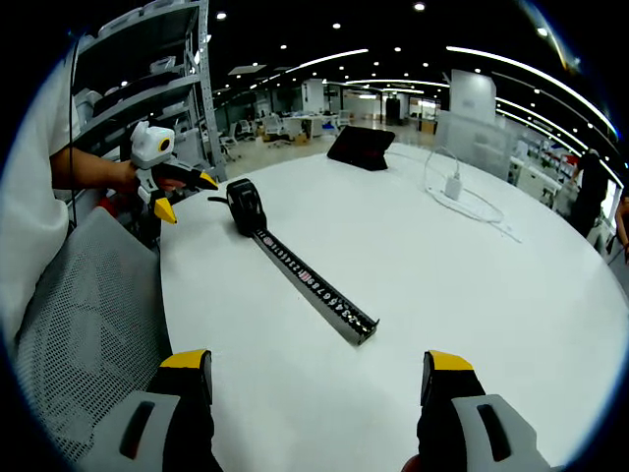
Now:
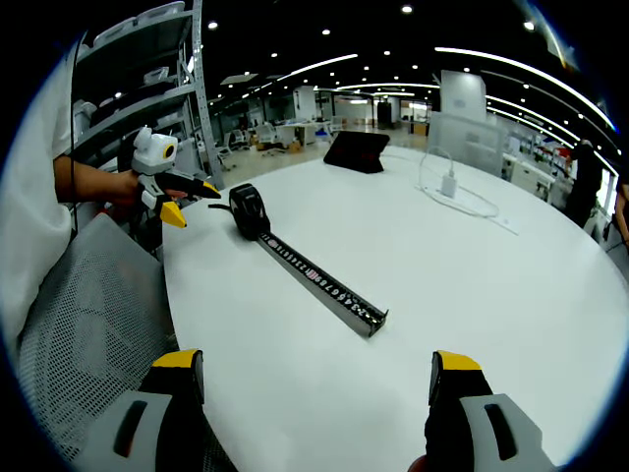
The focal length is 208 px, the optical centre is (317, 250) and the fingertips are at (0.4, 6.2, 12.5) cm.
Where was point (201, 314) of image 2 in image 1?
[194, 311]
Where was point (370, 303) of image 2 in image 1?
[361, 310]
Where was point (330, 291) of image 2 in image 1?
[322, 295]
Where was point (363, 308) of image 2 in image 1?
[354, 315]
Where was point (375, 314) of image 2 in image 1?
[366, 322]
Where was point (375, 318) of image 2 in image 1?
[366, 326]
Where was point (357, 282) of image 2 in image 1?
[350, 287]
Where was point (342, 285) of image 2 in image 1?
[334, 289]
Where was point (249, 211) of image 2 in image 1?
[245, 208]
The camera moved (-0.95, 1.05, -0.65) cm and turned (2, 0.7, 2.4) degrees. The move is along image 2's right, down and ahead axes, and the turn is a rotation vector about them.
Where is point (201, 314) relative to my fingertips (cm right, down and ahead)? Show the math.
Same point in image 1: (194, 311)
Lens distortion: too large to triangulate
Depth ~ 21.7 cm
Right of the camera ~ -14.0 cm
Down from the camera ~ 7.7 cm
Offset = (right, down, depth) - fingertips = (-14.0, 7.7, 21.7) - (0.4, 6.2, 12.5) = (-14.4, 1.5, 9.2) cm
Would closing now pinch that exact spot? no
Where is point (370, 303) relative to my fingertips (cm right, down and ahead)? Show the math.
Same point in image 1: (361, 310)
Lens distortion: small
Corrected for the turn = (361, 310) rotated by (-2, -0.7, -2.4) degrees = (361, 316)
Shift in y = 316 - 303 = 13 px
Pixels from centre = 316 - 250 = 66 px
Depth = (focal length * move down - pixels from centre * move ahead) / shift = (208 * 1.05 - 66 * (-0.65)) / 13 = (218.4 - (-42.9)) / 13 = 261.3 / 13 = 20.1 cm
Right of the camera ~ 5.3 cm
Down from the camera ~ 5.3 cm
Offset = (right, down, depth) - fingertips = (5.3, 5.3, 20.1) - (0.4, 6.2, 12.5) = (4.9, -0.9, 7.6) cm
Would closing now pinch that exact spot? no
